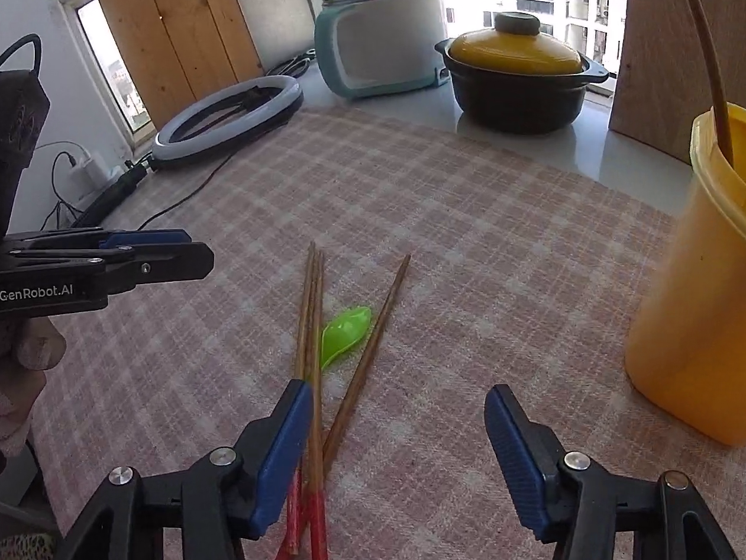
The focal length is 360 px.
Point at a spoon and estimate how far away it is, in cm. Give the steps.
Position in the image: (346, 330)
Opposite edges: (321, 349), (371, 311)
Size in pixels = sqrt((371 - 321)^2 + (349 - 311)^2) = 63 px
Actual size: about 4.0 cm
Depth = focal length * actual size / size in pixels = 360 * 4.0 / 63 = 22.9 cm
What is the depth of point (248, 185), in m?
0.36
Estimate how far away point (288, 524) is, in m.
0.15
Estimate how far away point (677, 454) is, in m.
0.14
